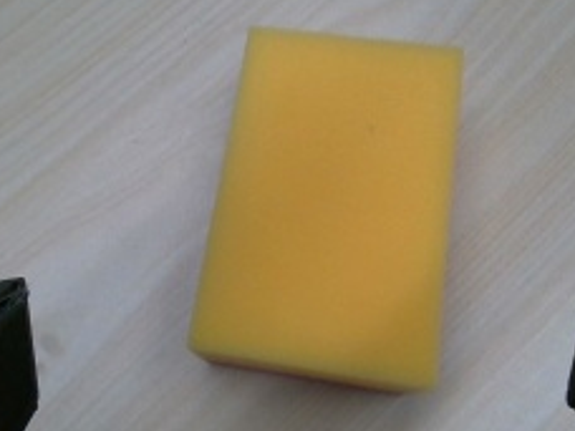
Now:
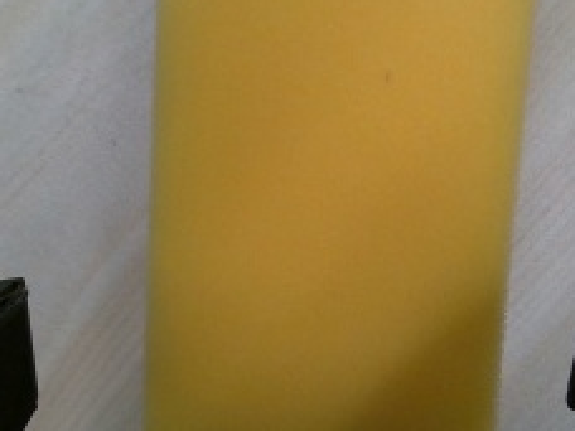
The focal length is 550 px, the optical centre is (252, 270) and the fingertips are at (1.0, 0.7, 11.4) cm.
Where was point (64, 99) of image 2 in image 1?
[162, 149]
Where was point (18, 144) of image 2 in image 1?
[127, 173]
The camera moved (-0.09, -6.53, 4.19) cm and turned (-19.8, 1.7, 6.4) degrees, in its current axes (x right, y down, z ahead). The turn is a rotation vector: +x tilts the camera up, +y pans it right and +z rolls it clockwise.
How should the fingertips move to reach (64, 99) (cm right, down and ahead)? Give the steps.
Match in image 1: (162, 149)
Lens distortion: small
Without the rotation = (162, 149) rotated by (19.8, -1.7, -6.4) degrees = (103, -63)
Disparity in y = -63 - 99 = -162 px
Pixels from centre = -63 - 270 = -333 px
Depth = (focal length * move down - pixels from centre * move ahead) / disparity = (550 * (-6.53) - (-333) * 4.19) / (-162) = (-3591.5 - (-1395.27)) / (-162) = -2196.23 / (-162) = 13.6 cm
Right of the camera = (x - centre x) * depth / focal length = (64 - 252) * 13.6 / 550 = -4.6 cm
Down from the camera = (y - centre y) * depth / focal length = (99 - 270) * 13.6 / 550 = -4.2 cm
Offset = (right, down, depth) - fingertips = (-4.6, -4.2, 13.6) - (1.0, 0.7, 11.4) = (-5.6, -4.9, 2.2) cm
Between the fingers? no
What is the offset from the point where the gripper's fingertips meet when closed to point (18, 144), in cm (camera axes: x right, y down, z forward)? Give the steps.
Match in image 1: (127, 173)
Lens distortion: small
Without the rotation = (127, 173) rotated by (19.8, -1.7, -6.4) degrees = (69, -28)
Disparity in y = -28 - 144 = -172 px
Pixels from centre = -28 - 270 = -298 px
Depth = (focal length * move down - pixels from centre * move ahead) / disparity = (550 * (-6.53) - (-298) * 4.19) / (-172) = (-3591.5 - (-1248.62)) / (-172) = -2342.88 / (-172) = 13.6 cm
Right of the camera = (x - centre x) * depth / focal length = (18 - 252) * 13.6 / 550 = -5.8 cm
Down from the camera = (y - centre y) * depth / focal length = (144 - 270) * 13.6 / 550 = -3.1 cm
Offset = (right, down, depth) - fingertips = (-5.8, -3.1, 13.6) - (1.0, 0.7, 11.4) = (-6.8, -3.8, 2.2) cm
Between the fingers? no
